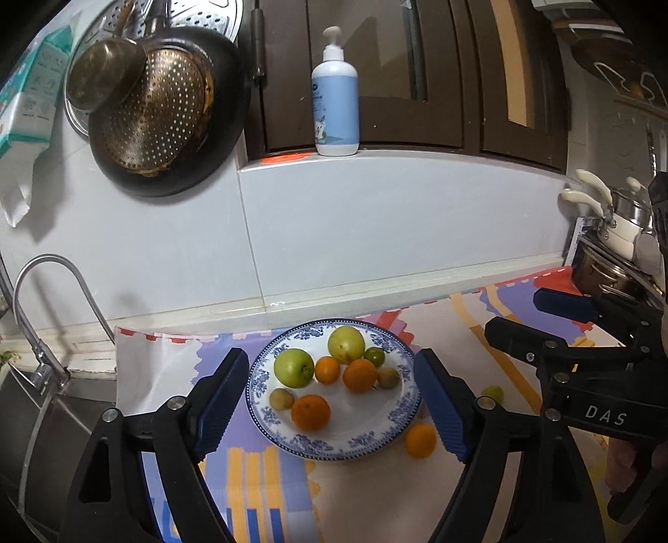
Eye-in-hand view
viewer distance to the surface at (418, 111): 33cm
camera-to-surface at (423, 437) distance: 21cm
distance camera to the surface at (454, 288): 42cm
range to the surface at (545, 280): 44cm
